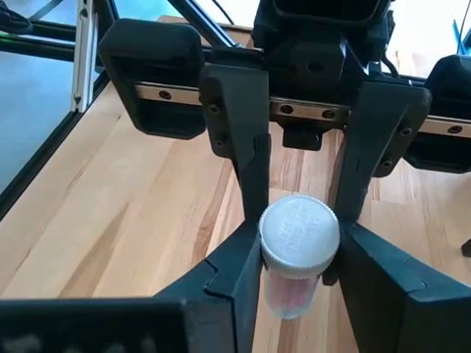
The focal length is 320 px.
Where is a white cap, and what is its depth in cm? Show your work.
Location: (299, 231)
Edges: (299, 195), (299, 278)
Apparent span = 278 - 195 = 83 px
Real span: about 2.6 cm
Depth = focal length * real span / apparent span = 320 * 2.6 / 83 = 10.0 cm
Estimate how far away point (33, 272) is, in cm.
31.2
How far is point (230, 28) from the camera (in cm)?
60.1
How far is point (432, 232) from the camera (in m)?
0.369
